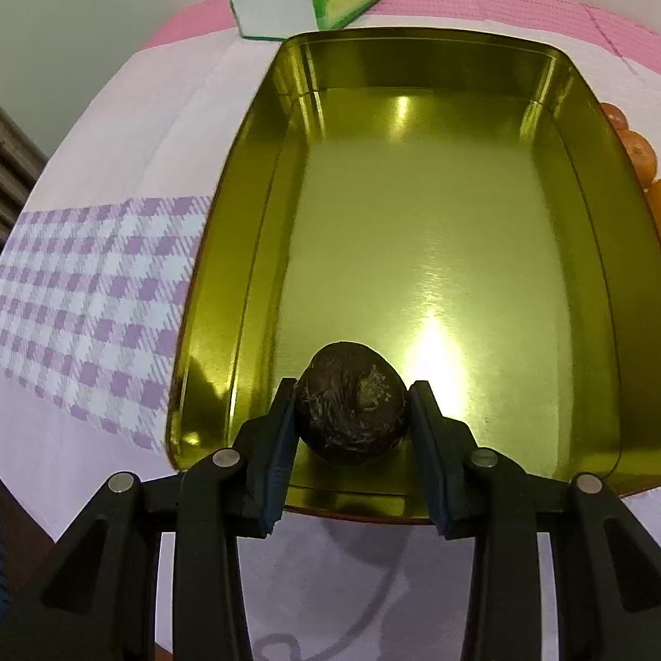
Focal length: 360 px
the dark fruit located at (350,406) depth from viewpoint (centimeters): 10.7
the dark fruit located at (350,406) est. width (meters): 0.035
